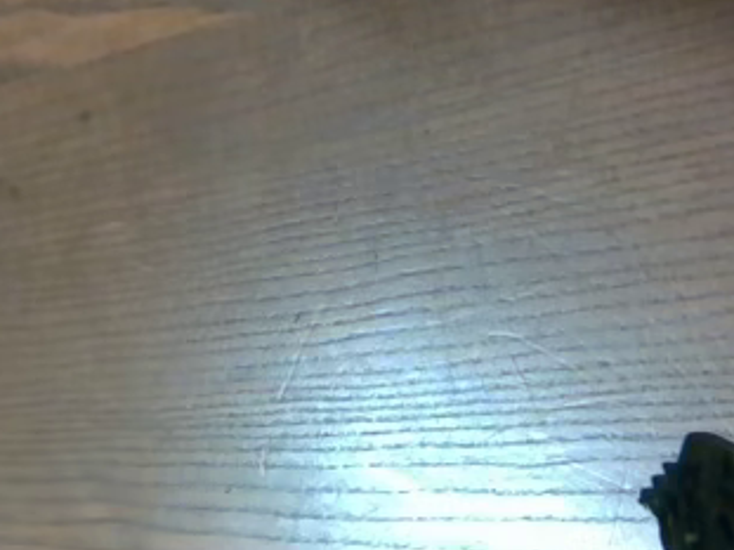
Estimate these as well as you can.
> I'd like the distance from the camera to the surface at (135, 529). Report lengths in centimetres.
25.7 cm
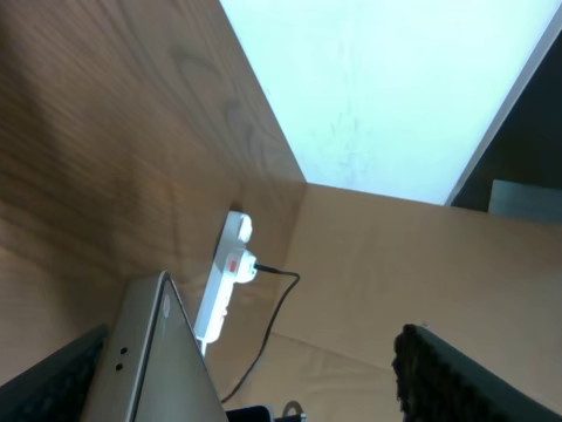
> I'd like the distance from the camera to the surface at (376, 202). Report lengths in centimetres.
99.9 cm
